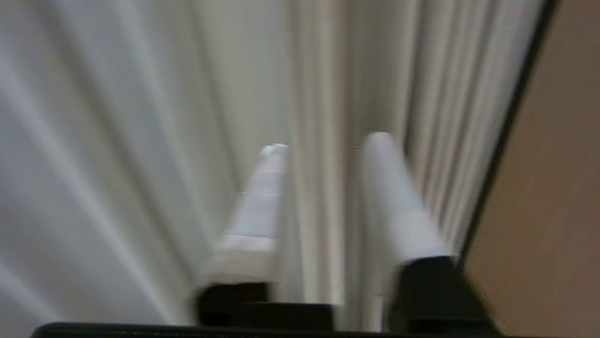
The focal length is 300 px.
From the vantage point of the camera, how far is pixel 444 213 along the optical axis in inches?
25.58

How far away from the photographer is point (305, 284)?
0.717 meters

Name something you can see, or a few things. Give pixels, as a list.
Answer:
- dark vertical strip [507, 128]

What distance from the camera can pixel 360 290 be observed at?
73.4 centimetres

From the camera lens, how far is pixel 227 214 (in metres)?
0.606

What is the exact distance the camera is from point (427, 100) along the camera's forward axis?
0.477 meters

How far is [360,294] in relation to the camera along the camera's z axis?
2.436ft
